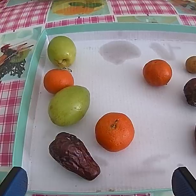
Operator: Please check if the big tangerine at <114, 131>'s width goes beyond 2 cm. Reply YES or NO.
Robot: YES
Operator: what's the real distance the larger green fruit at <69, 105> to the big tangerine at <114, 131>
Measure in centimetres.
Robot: 5.3
